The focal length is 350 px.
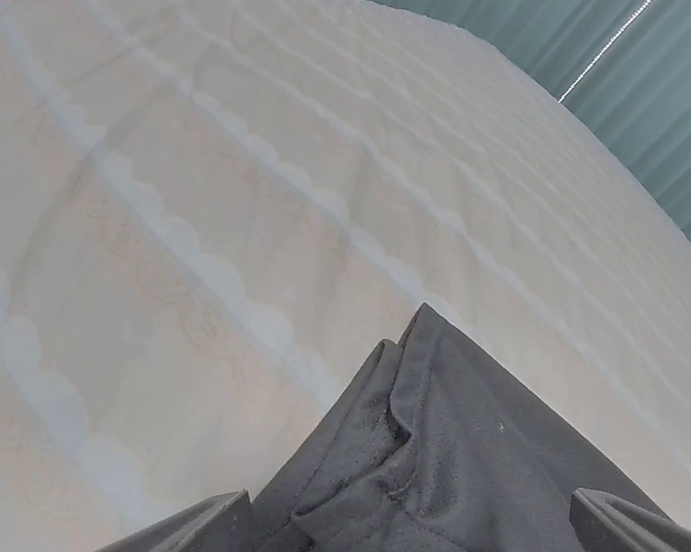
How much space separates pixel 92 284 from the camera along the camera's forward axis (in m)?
0.13

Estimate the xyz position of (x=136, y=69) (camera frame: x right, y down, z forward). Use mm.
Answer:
(-149, -146, 219)

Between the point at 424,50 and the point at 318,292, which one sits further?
the point at 424,50

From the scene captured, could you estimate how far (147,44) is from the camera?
244mm

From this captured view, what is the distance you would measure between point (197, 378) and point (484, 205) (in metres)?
0.25

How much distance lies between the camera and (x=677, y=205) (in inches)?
42.77

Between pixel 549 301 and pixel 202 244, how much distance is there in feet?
0.77

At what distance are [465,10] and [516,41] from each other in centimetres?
27.5

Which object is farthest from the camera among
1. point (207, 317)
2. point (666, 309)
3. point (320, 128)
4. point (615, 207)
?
point (615, 207)

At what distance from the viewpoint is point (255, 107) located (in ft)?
0.78

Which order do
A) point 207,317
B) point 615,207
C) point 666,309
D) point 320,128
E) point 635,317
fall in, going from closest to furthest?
point 207,317
point 320,128
point 635,317
point 666,309
point 615,207

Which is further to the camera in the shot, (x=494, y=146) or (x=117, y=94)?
(x=494, y=146)

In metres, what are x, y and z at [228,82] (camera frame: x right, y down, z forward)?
(-0.089, -0.143, 0.246)

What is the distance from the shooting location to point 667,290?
1.334 feet

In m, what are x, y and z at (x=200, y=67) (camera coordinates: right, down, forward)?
(-0.113, -0.158, 0.247)

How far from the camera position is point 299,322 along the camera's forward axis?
15.1 centimetres

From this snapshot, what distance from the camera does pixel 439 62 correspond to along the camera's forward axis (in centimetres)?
53.9

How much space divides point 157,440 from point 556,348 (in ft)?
0.76

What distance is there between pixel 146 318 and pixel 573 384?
0.24 metres

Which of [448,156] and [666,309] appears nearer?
[448,156]

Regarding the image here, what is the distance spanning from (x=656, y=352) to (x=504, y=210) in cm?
23.1

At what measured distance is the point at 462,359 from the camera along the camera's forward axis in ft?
0.53

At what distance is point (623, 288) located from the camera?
323 mm
